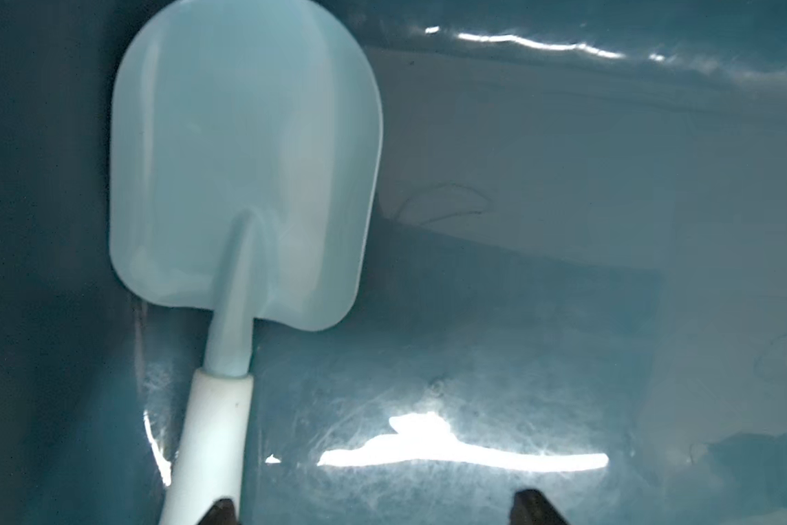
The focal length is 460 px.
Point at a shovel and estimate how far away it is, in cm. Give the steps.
Position in the image: (245, 118)
Endpoints: (122, 280), (357, 283)
Size in pixels = √((357 − 122)² + (283 − 280)²) = 235 px
Real size ≈ 6.7 cm
Depth = focal length × real size / size in pixels = 460 × 6.7 / 235 = 13.1 cm
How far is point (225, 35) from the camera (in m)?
0.118
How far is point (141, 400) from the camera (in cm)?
14.5
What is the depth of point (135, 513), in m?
0.146
